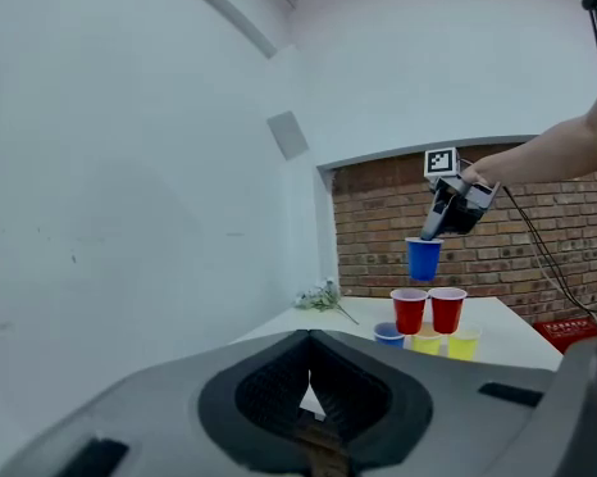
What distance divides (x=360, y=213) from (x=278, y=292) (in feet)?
1.960

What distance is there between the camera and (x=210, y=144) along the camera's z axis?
602 millimetres

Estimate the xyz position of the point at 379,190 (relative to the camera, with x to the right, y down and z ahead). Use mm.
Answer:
(431, -257, 961)

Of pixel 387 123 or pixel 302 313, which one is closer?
pixel 302 313

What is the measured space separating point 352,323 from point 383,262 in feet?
1.626

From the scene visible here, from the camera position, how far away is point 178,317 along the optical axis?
0.463 metres

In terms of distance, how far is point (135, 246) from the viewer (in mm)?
391

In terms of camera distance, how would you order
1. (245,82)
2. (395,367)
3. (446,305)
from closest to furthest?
(395,367)
(446,305)
(245,82)

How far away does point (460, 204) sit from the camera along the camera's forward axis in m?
0.312

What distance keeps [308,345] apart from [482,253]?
106.3 cm

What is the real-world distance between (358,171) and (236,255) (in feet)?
2.575

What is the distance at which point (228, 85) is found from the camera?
670 mm

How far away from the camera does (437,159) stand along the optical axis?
12.86 inches

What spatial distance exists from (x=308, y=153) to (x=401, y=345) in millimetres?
909

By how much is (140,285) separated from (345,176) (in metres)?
1.040

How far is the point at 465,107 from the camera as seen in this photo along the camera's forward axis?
0.593m

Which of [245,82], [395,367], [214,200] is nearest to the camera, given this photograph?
[395,367]

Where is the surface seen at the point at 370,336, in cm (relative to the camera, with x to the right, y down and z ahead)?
(19.5, 26.8, 47.2)

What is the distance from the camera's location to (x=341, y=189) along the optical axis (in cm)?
106.8

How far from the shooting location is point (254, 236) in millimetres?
759

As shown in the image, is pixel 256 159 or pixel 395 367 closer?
pixel 395 367

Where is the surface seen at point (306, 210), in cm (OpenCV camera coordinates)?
(4.1, -13.6, 94.3)

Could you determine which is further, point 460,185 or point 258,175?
point 258,175
